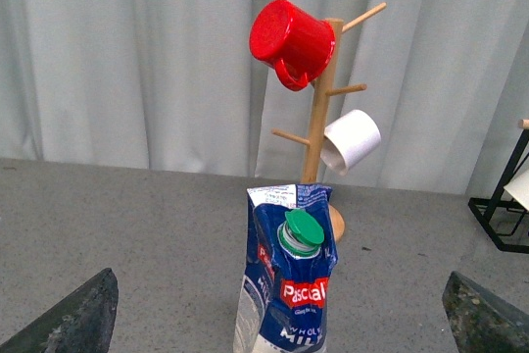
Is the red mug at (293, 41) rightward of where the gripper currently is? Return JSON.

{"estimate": true}

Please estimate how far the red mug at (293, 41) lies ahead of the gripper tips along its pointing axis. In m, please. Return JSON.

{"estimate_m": 0.358}

